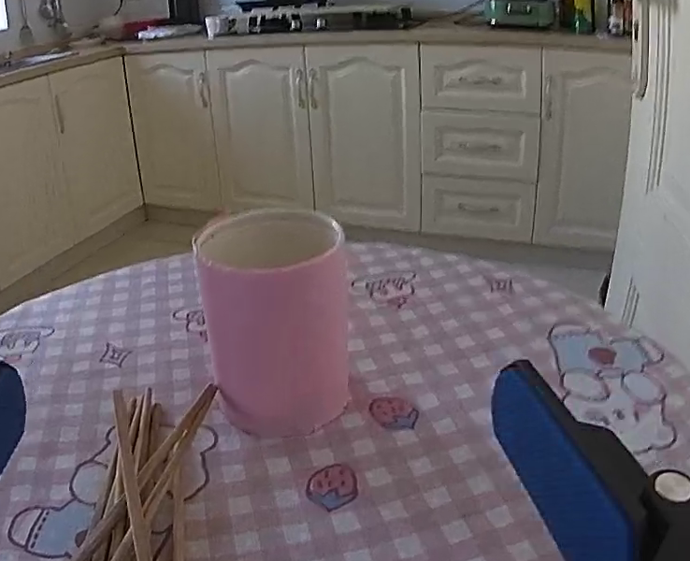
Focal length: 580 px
[request] the camera and the point at (367, 28) less than 1000 millimetres apart? Format: JSON
[reply] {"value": false}
[request] how far is the cloth at (445, 528) from the cup at (274, 322) in real life
In millimetres, please. A rough figure will do. Format: JSON
[reply] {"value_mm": 133}
[request] Please estimate how far the point at (270, 481) lies from the point at (294, 47). In millimetres, please. A rough figure will do. Format: JSON
[reply] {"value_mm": 1815}
[request] Where along the depth axis is the cloth at (445, 528), counting from the camera? In millimetres, please. A rough figure will do. Format: JSON
[reply] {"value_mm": 259}
[request] Is it more than 200 millimetres from the camera to the point at (108, 446)? Format: JSON
[reply] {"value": true}
[request] Judging from the image, how far is the point at (108, 446) from the point at (36, 379)? In millimetres, please. A rough figure will do. Format: JSON
[reply] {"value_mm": 95}
[request] Along the viewing direction, how far away is the point at (104, 145)? In millimetres, please. A rough figure will do. Format: JSON
[reply] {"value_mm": 2078}
